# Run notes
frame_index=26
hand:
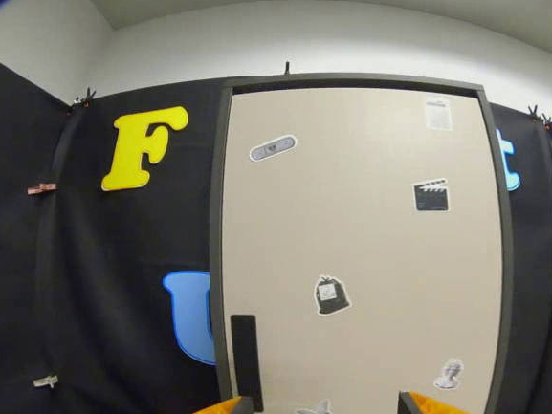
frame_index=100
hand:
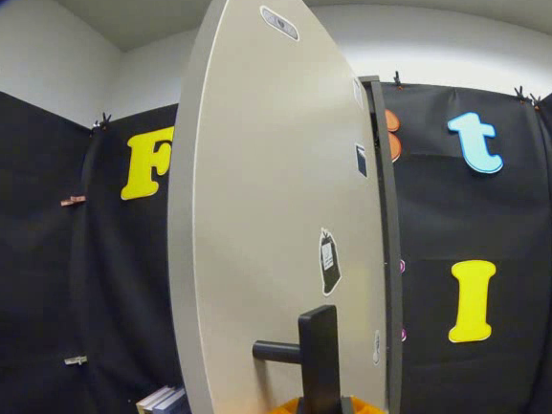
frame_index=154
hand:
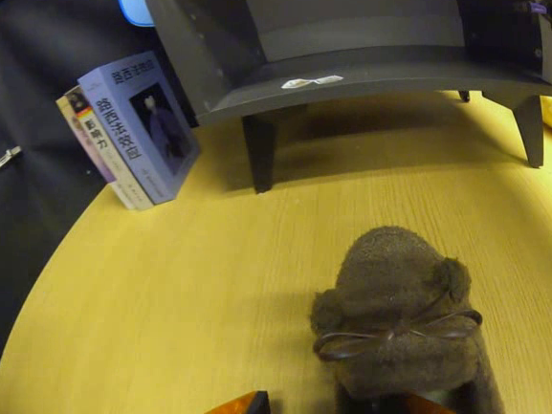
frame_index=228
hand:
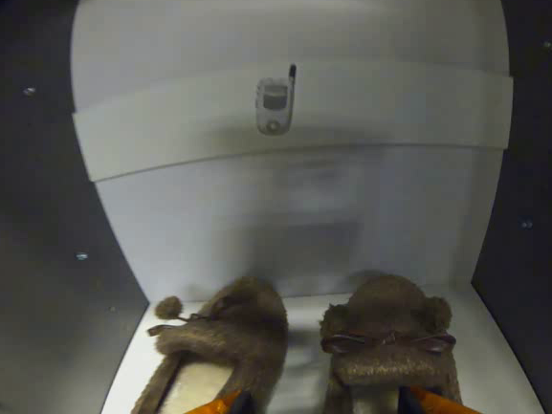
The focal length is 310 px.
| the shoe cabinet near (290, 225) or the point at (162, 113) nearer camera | the point at (162, 113) |
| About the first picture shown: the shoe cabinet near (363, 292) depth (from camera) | 0.36 meters |
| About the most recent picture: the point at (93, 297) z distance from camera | 0.22 meters |
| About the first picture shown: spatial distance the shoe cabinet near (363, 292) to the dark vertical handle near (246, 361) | 0.19 meters |
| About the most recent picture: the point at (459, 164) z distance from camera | 0.20 meters |
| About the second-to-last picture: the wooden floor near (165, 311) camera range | 0.26 meters |
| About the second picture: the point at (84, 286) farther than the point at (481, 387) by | 0.24 meters |
